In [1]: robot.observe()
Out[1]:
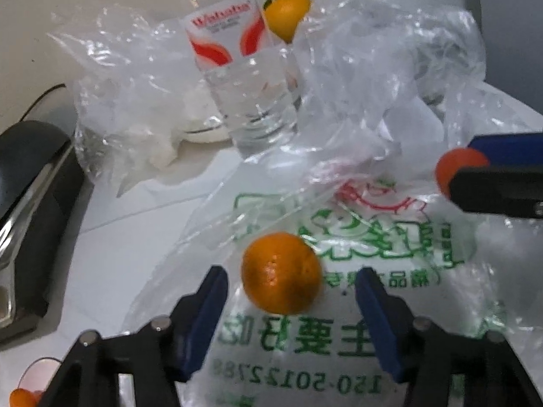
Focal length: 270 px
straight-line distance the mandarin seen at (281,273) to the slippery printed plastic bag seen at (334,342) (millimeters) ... 50
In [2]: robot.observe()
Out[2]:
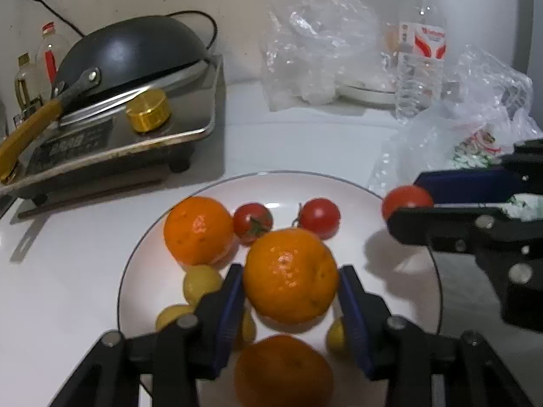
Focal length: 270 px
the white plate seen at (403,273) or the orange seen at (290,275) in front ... orange
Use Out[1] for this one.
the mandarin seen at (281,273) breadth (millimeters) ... 43
